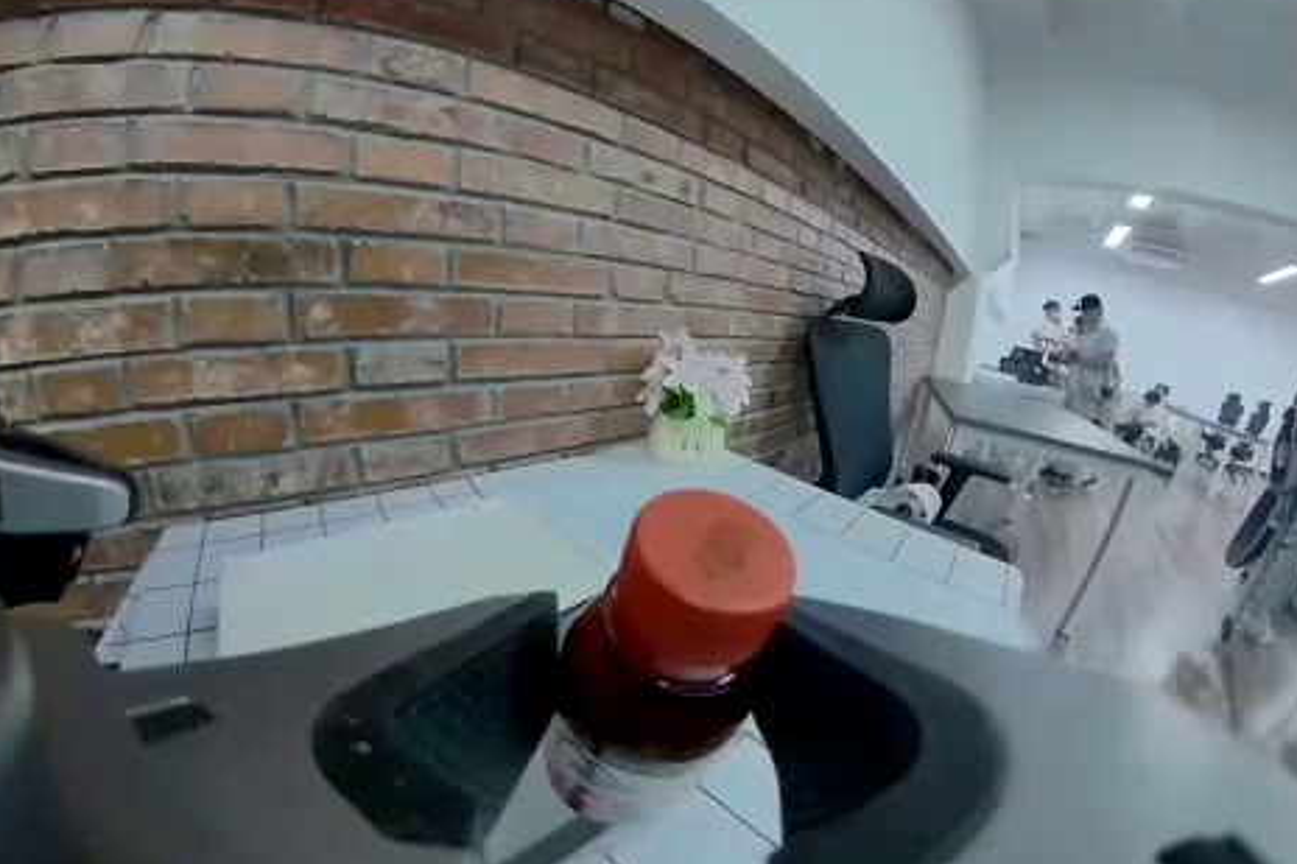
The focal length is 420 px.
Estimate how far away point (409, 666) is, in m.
0.063
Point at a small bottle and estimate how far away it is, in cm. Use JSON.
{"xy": [655, 661], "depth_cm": 8.2}
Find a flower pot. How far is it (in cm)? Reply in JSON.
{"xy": [680, 443], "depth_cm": 65.2}
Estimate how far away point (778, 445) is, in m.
1.131
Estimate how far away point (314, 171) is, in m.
0.347
